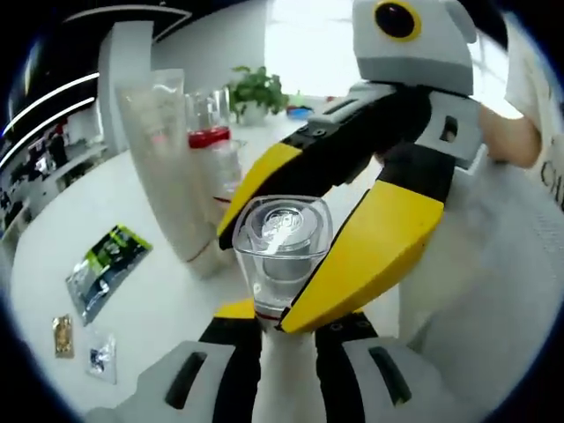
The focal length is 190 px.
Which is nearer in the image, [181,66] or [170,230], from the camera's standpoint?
[170,230]

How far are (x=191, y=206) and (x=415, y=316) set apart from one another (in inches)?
9.02

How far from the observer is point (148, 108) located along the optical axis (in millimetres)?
81

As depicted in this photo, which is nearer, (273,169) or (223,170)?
(273,169)

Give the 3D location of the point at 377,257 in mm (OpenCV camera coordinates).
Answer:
(19, 10, 36)

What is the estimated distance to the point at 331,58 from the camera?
5.362 feet

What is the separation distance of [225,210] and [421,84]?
0.534ft

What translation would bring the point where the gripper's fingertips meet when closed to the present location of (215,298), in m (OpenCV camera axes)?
(-0.064, 0.032, 0.030)

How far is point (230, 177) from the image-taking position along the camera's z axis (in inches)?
5.17

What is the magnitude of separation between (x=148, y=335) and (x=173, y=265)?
0.294 ft

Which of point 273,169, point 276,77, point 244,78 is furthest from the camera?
point 276,77

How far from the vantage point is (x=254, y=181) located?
74 millimetres

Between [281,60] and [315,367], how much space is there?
2.628 metres

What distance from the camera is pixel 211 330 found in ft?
0.222

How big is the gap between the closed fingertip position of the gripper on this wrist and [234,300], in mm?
63

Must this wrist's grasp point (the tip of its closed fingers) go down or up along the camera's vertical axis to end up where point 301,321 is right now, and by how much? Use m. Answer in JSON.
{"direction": "up", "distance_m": 0.024}

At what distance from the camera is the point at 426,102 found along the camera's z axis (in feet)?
0.233

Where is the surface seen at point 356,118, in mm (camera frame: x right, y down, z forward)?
(34, -45, 79)

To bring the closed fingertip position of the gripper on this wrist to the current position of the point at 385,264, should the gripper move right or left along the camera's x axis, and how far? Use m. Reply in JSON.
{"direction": "right", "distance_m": 0.023}

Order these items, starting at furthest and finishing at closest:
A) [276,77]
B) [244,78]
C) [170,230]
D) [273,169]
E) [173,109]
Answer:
[276,77] > [244,78] > [170,230] > [173,109] > [273,169]

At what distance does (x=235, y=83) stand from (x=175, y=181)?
912 millimetres

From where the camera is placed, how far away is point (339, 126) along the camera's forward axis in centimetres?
7.7

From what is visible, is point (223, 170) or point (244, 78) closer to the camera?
point (223, 170)

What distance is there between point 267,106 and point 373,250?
1005mm

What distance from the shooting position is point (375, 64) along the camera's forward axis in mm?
79

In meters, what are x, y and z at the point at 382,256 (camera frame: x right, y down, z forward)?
(0.020, 0.010, 0.036)

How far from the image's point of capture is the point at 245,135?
2.296ft
